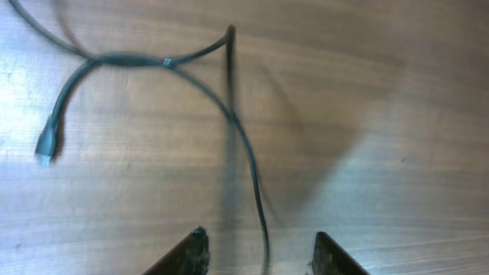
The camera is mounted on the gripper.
With respect to the gripper, is the plug near <46, 144> located on the left or on the right?
Left

How far does the hand have to reach forward to get level with the plug near <46, 144>? A rough figure will do.
6 inches

